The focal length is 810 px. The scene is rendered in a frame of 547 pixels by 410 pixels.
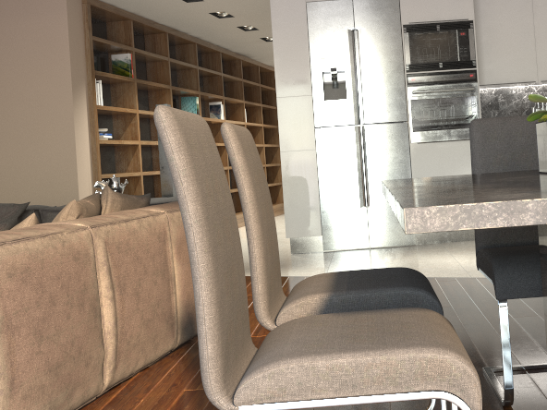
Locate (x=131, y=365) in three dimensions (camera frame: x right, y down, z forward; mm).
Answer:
(-560, 640, 3437)

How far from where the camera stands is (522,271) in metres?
2.53

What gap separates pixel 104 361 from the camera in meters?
3.23

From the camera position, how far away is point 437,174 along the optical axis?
747 cm

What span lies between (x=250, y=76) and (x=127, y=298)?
989 cm

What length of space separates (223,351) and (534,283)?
133cm

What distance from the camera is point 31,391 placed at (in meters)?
2.73

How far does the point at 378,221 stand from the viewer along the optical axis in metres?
7.56

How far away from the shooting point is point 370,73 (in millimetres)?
7488

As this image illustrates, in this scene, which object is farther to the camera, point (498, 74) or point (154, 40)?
point (154, 40)

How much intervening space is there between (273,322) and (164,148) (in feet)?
2.73

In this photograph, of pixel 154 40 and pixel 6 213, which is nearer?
pixel 6 213

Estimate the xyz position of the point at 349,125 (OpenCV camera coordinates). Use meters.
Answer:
(0.72, -0.75, 7.61)

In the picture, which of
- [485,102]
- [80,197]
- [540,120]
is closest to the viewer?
[540,120]

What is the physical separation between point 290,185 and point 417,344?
20.2ft

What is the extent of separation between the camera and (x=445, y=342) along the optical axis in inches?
60.6

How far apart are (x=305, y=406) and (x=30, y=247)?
1.58 meters

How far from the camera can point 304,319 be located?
1.87m

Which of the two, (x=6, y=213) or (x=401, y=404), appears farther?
(x=6, y=213)

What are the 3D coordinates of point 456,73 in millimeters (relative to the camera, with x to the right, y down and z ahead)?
(1711, -1230, 7413)

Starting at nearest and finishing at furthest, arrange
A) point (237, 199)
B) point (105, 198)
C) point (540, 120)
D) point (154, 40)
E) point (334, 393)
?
point (334, 393) < point (540, 120) < point (105, 198) < point (154, 40) < point (237, 199)

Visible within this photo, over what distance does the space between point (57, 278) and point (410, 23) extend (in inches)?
208

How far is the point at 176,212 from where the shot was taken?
3.97 m
